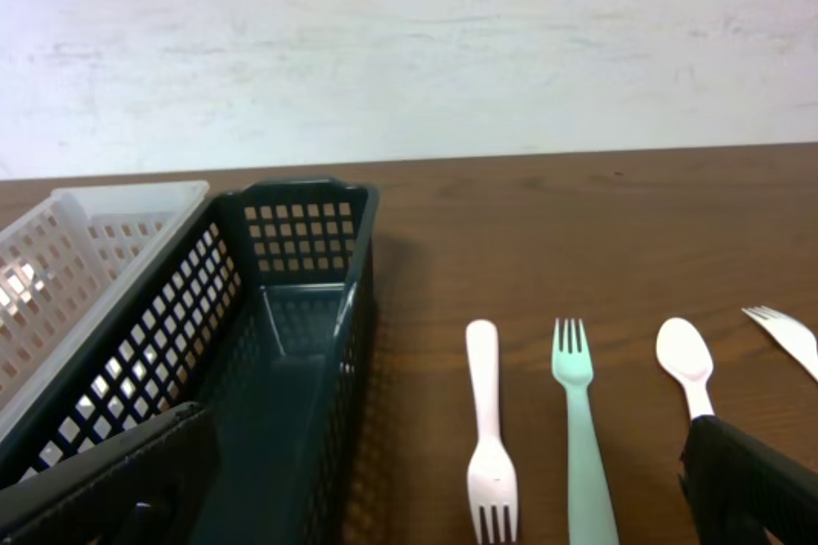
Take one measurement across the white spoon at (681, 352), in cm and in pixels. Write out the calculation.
True span: about 5.9 cm
Endpoints: (665, 323), (710, 402)
Apparent span = sqrt((710 - 665)^2 + (402 - 323)^2) = 91 px
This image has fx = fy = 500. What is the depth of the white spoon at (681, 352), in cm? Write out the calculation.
Depth = focal length * true span / apparent span = 500 * 5.9 / 91 = 32.4 cm
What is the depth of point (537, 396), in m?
0.30
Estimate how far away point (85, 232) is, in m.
0.37
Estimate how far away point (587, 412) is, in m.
0.29
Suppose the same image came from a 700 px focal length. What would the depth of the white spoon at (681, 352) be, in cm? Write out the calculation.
Depth = focal length * true span / apparent span = 700 * 5.9 / 91 = 45.4 cm
